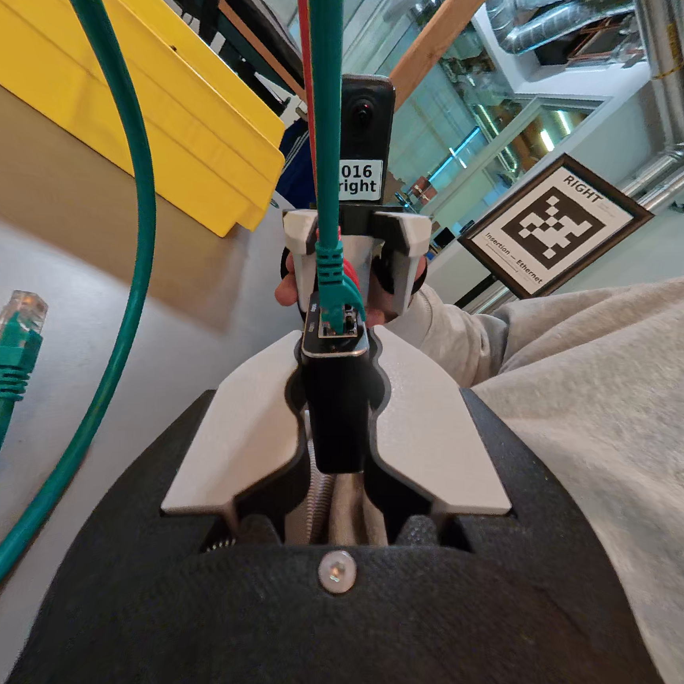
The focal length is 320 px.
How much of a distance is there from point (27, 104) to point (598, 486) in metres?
0.481

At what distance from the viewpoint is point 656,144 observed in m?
2.529

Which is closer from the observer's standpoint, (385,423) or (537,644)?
(537,644)

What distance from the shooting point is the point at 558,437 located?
227 millimetres

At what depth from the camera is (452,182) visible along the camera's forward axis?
12.835ft

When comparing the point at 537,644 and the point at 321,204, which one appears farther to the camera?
the point at 321,204

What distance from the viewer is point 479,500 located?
63mm

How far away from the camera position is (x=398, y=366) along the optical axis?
10.2cm

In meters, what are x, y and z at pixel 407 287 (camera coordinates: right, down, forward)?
(0.037, -0.030, 0.182)

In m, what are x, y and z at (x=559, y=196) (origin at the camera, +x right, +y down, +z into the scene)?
(0.508, -0.337, 0.757)

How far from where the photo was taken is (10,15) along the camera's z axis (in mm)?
216

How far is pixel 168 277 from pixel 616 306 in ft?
1.265

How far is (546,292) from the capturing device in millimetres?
723

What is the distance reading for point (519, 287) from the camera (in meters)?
0.744

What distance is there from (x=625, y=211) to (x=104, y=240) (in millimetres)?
944

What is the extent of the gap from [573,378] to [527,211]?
0.666 meters

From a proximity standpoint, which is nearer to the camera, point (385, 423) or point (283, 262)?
point (385, 423)
